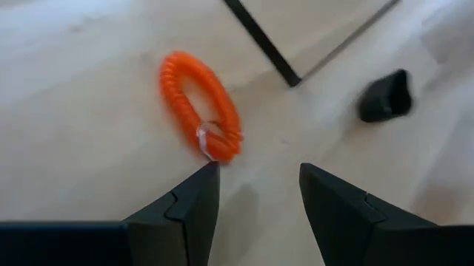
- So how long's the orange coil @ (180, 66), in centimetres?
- 6.4 cm
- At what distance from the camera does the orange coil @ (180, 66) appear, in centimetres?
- 12.7 cm
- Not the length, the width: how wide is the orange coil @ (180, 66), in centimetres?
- 2.9 cm
